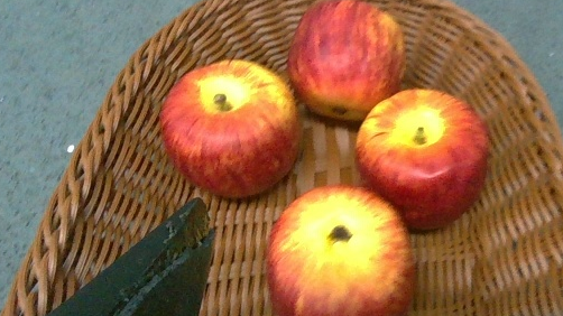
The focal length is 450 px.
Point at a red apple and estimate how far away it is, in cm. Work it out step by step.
Location: (422, 140)
Endpoints: (377, 106), (474, 200)
Size in the image = √((474 − 377)² + (200 − 106)²) = 135 px
True size ≈ 6.8 cm
Distance from the camera = focal length × true size / size in the image = 450 × 6.8 / 135 = 22.7 cm
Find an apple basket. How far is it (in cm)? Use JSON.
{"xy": [507, 303], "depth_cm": 21.6}
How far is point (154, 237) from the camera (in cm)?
8.3
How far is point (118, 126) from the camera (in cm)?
22.7
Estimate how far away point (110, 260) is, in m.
0.207
